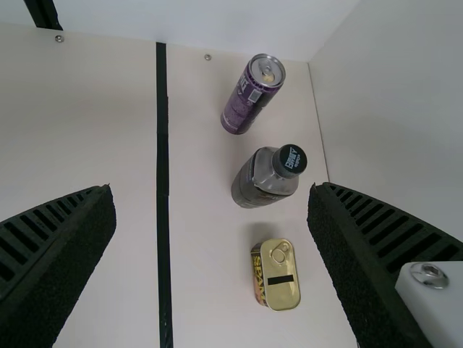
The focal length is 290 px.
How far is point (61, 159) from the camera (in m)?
0.42
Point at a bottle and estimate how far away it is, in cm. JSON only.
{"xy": [268, 179], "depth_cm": 36.3}
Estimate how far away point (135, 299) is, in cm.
39.5
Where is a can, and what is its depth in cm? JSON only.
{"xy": [262, 77], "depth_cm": 38.6}
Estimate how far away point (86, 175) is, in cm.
42.5
